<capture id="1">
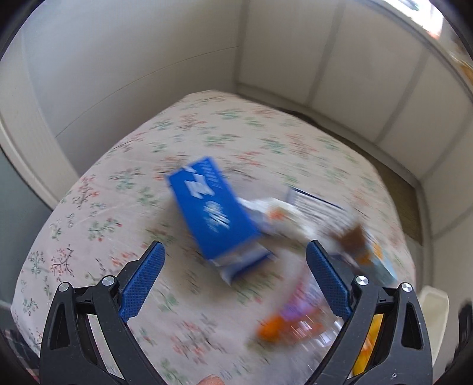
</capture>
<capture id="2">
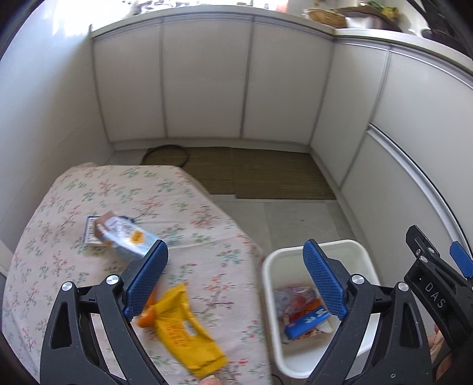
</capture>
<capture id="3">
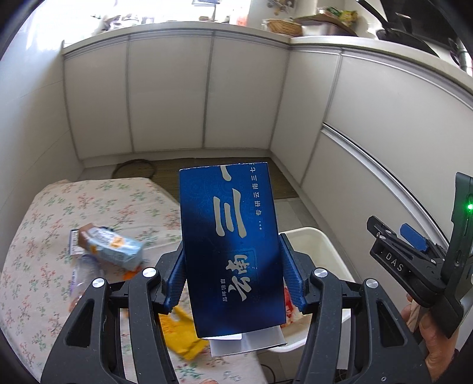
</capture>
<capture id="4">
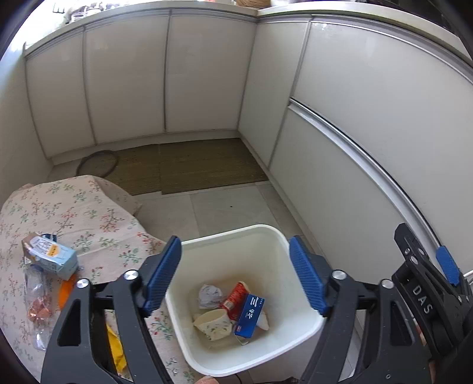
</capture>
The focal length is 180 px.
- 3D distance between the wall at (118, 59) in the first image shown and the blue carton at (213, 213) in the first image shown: 41.7 cm.
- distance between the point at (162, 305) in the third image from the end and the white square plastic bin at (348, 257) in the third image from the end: 35.3 cm.
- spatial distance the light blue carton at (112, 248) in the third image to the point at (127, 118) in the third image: 77.9 cm.
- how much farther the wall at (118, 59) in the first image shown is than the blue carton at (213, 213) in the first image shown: 9.3 cm.
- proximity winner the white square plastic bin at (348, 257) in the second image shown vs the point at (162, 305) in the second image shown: The point at (162, 305) in the second image shown.
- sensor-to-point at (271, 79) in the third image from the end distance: 71.1 cm.
